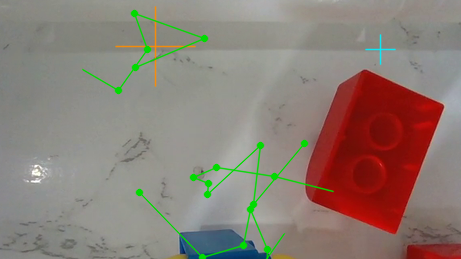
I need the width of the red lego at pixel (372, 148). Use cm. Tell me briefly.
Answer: The red lego at pixel (372, 148): about 3.7cm.
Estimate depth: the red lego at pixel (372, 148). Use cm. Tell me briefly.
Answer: 10.8cm, roughly.
